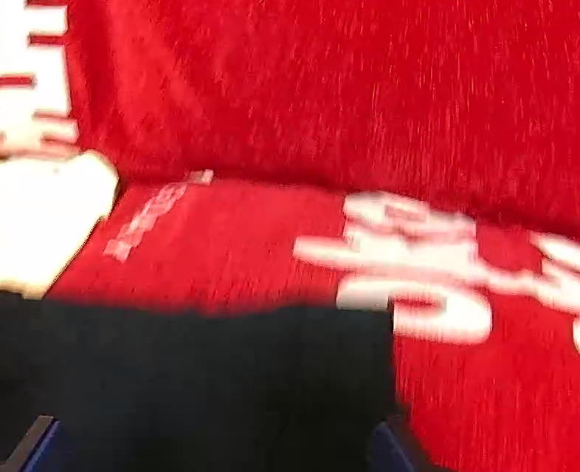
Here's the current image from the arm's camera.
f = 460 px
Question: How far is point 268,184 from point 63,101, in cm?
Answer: 27.6 centimeters

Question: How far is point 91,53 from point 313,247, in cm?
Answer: 34.3 centimeters

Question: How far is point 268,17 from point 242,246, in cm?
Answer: 21.7 centimeters

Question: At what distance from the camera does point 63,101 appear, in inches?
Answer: 19.6 inches

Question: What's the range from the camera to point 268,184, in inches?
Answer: 19.5 inches

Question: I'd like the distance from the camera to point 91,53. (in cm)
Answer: 47.1 centimeters

